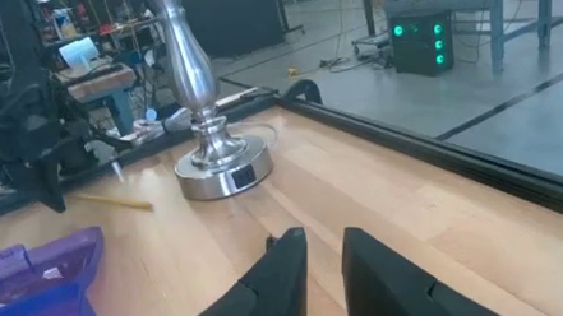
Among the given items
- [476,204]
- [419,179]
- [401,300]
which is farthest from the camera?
[419,179]

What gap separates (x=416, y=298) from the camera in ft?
0.22

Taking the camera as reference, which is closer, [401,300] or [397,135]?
[401,300]

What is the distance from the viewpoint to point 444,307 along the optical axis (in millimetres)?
63

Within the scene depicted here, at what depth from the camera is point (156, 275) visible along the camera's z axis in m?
0.39

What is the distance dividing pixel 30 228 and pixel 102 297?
26.0cm

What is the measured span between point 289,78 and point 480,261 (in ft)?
10.42

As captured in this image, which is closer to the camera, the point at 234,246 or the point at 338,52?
the point at 234,246

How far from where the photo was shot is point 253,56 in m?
3.96

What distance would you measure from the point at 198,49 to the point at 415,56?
2.93 meters

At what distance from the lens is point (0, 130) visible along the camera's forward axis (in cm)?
47.5

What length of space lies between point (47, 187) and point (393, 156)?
1.471 feet

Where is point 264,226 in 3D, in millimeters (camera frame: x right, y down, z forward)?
(-16, 70, 421)

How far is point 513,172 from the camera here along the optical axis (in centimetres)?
37.3

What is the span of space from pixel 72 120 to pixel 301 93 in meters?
0.38

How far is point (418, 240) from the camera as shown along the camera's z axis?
0.34m

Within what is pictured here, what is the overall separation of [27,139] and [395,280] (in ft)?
1.72

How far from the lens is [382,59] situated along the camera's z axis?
11.650ft

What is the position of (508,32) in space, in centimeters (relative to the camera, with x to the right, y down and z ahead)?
(180.2, -99.4, 325.5)

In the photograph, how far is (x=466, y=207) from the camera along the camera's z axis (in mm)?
362

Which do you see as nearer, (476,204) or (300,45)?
(476,204)

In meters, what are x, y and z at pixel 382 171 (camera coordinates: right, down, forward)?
(0.113, 0.015, 0.460)

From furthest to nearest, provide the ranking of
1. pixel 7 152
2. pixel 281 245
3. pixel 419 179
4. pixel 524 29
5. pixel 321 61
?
pixel 321 61
pixel 524 29
pixel 7 152
pixel 419 179
pixel 281 245
